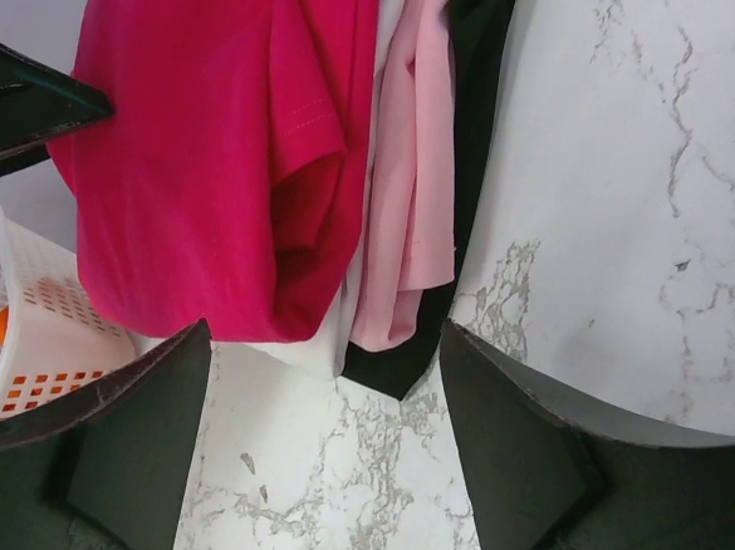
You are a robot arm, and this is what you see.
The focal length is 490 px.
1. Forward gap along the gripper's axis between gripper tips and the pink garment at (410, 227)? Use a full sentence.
The forward distance from the fingertips along the gripper's axis to the pink garment at (410, 227) is 2.5 inches.
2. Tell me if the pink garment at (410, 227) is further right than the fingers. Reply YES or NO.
YES
